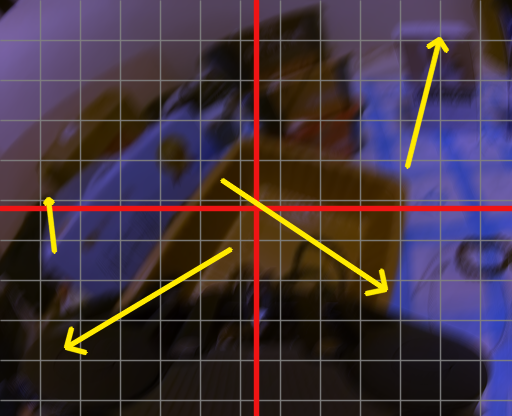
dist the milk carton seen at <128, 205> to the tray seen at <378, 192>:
29 cm
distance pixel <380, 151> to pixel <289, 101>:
18 cm
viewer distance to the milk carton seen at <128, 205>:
25 cm
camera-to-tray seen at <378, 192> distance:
25 cm
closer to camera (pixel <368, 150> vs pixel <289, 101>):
Pixel <289, 101>
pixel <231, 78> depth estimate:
30 cm
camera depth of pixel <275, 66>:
28 cm
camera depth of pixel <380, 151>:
36 cm
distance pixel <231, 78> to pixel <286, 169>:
16 cm
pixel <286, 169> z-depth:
30 cm
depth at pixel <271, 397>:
4 cm
